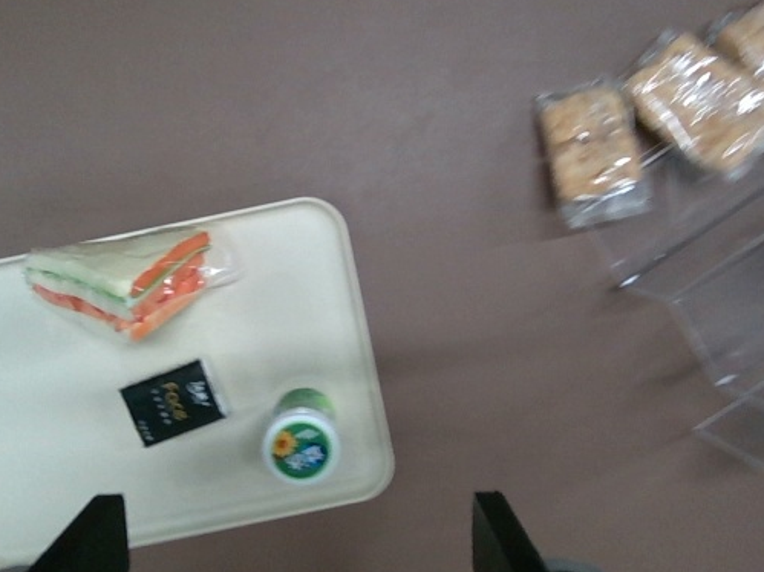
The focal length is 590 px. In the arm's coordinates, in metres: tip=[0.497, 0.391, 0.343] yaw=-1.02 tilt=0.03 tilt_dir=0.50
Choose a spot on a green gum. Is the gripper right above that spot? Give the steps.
Green gum: pixel (300, 444)
Spot straight below the gripper: (332, 317)
Gap right in the picture ≈ -0.024 m
Gap up in the picture ≈ -0.081 m
Picture right, in the arm's axes = (cos(yaw), sin(yaw)) = (cos(-1.02), sin(-1.02)) = (0.523, -0.852)
Picture up, in the arm's axes = (-sin(yaw), cos(yaw)) = (0.852, 0.523)
Move = gap right × picture right + gap up × picture up = -0.024 × (0.523, -0.852) + (-0.081) × (0.852, 0.523) = (-0.082, -0.022) m
Goal = tip + move = (0.497, 0.391) + (-0.082, -0.022) = (0.415, 0.369) m
Distance to move = √((-0.082)² + (-0.022)²) = 0.085 m
Lined up (within 0.02 m)? 0.085 ≥ 0.02, so no
